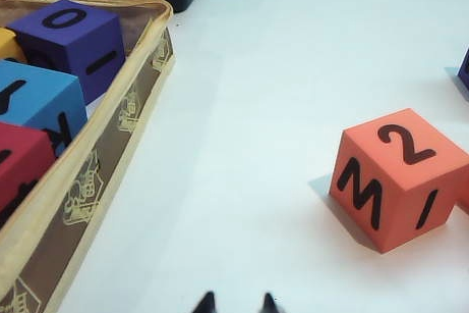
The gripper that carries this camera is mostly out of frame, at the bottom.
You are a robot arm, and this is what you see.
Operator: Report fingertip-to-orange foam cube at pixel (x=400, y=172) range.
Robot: 15.1 cm
